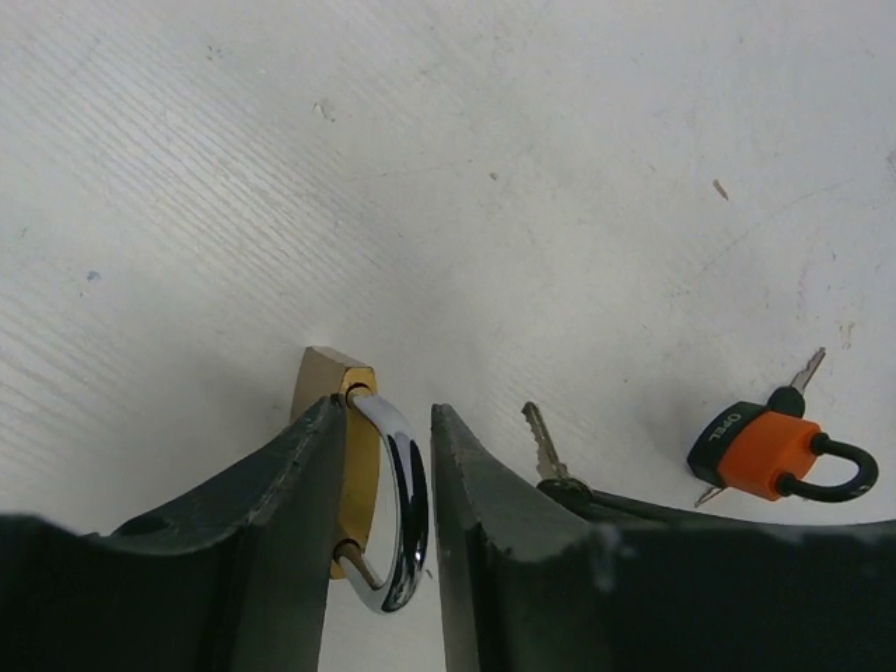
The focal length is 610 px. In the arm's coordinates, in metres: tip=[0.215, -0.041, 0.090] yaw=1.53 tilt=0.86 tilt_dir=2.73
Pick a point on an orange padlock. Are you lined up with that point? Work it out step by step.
Orange padlock: at (774, 448)
Where the gripper would land if lowered straight down: (367, 402)
Offset right in the picture ~ 0.204 m
Offset up in the picture ~ -0.042 m
Picture right, in the arm's axes = (cos(yaw), sin(yaw)) = (cos(1.53), sin(1.53)) = (0.041, 0.999)
Picture up, in the arm's axes = (-sin(yaw), cos(yaw)) = (-0.999, 0.041)
Move = offset right * picture right + offset up * picture up = 0.204 * (0.041, 0.999) + (-0.042) * (-0.999, 0.041) = (0.050, 0.202) m
Goal = tip + move = (0.215, -0.041) + (0.050, 0.202) = (0.265, 0.161) m
Distance to move = sqrt(0.050**2 + 0.202**2) = 0.208 m
Lined up (within 0.02 m)? 0.208 >= 0.02, so no
